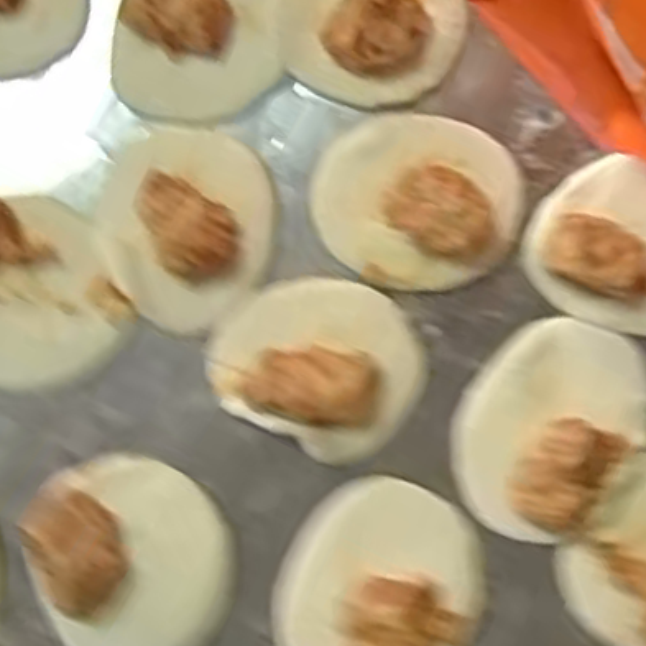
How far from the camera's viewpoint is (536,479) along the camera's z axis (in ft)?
1.477

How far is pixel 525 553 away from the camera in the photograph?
478mm

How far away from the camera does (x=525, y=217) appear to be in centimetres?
48.2

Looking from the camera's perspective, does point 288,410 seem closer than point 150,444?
Yes

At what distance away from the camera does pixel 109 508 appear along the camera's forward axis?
0.493 meters

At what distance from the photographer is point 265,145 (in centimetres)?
50.0

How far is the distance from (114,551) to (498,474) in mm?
176

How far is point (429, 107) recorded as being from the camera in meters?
0.487

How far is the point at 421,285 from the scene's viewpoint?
1.564 ft

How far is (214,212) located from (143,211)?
0.033 meters

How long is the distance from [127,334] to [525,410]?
190 millimetres

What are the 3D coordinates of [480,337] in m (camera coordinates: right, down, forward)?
(0.075, 0.007, 0.484)

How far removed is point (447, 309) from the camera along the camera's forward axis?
0.488 meters

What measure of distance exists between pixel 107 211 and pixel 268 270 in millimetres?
82

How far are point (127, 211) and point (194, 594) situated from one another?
17.9 centimetres

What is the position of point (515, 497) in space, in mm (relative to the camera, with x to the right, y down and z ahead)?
(85, 76, 458)

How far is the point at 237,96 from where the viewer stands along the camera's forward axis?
498mm

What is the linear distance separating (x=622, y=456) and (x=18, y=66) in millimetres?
349

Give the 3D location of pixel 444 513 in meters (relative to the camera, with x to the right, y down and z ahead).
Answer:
(0.056, 0.086, 0.478)
